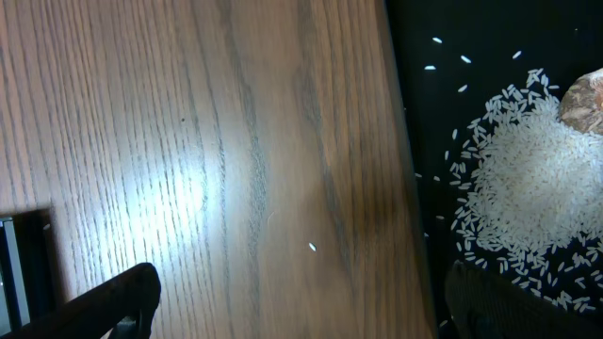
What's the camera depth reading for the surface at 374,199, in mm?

Measured from the camera, the surface at 374,199 is 201 millimetres away.

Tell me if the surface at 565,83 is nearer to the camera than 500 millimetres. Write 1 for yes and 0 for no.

1

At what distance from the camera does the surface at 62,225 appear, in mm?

The surface at 62,225 sits 207 millimetres from the camera.

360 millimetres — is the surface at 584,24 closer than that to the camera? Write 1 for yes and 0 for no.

1

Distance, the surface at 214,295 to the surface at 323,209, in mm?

The 3D distance between the surface at 214,295 and the surface at 323,209 comes to 95 millimetres.

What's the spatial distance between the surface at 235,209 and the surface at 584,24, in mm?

The distance separating the surface at 235,209 and the surface at 584,24 is roughly 252 millimetres.

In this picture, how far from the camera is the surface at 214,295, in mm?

The surface at 214,295 lies at roughly 207 millimetres from the camera.

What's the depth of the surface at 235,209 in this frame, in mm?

Seen from the camera, the surface at 235,209 lies at a depth of 204 millimetres.

